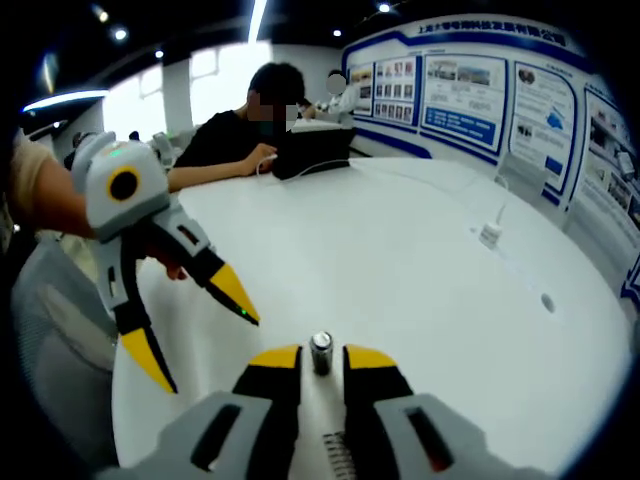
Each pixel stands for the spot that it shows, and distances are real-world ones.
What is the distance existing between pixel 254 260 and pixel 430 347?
0.23 m

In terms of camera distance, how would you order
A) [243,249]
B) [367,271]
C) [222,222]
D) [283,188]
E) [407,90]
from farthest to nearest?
1. [407,90]
2. [283,188]
3. [222,222]
4. [243,249]
5. [367,271]

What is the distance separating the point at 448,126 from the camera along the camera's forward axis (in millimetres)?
1792

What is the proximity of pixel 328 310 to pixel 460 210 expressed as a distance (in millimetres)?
389

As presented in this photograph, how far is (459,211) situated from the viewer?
39.5cm

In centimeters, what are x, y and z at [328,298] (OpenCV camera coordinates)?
(0.6, 5.5, 22.0)

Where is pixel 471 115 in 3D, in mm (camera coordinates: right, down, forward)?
(1525, -1353, 1438)

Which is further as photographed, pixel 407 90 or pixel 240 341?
pixel 407 90

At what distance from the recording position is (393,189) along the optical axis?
465mm

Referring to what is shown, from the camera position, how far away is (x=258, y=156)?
0.51 meters

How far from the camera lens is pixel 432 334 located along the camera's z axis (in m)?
0.18

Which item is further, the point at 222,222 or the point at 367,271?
the point at 222,222

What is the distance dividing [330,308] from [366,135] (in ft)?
12.81

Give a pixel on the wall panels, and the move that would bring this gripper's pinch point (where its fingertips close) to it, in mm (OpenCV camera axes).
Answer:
[470, 100], offset (1509, -1568, 1230)

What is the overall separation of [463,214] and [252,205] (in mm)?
447

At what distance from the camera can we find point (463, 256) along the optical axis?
27.4 cm

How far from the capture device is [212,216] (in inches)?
14.36

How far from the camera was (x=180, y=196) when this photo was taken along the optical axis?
0.46 m
